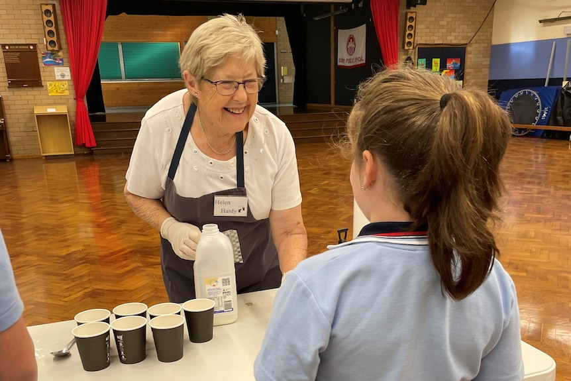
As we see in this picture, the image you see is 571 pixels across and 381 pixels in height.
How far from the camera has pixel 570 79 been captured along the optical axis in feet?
32.2

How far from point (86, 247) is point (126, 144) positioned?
18.6 ft

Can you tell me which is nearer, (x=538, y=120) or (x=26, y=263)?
(x=26, y=263)

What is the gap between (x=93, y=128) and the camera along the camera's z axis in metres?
9.27

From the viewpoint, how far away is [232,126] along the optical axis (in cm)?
144

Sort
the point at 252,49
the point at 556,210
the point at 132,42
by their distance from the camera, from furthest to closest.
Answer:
1. the point at 132,42
2. the point at 556,210
3. the point at 252,49

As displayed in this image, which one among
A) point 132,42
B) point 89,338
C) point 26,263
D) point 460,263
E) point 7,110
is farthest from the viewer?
point 132,42

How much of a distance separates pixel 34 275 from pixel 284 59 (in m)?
12.9

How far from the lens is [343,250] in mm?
688

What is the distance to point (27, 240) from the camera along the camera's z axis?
414 cm

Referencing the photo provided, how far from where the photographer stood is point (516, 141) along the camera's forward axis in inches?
386

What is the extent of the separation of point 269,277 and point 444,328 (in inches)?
43.2

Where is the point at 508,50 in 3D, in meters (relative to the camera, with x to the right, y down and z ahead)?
(5.57, -3.49, 11.12)

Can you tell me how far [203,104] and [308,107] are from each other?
517 inches

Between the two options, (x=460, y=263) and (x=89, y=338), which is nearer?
(x=460, y=263)

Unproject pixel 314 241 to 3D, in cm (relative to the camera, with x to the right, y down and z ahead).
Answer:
(26, 45, 389)

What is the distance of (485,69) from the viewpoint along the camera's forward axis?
460 inches

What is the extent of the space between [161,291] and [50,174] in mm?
5117

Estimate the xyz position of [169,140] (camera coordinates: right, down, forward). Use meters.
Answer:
(-0.40, -0.17, 1.52)

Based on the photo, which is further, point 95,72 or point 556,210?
point 95,72

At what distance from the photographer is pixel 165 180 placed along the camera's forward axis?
5.06ft

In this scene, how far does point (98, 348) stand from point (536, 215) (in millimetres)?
4662

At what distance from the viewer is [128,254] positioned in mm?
3809
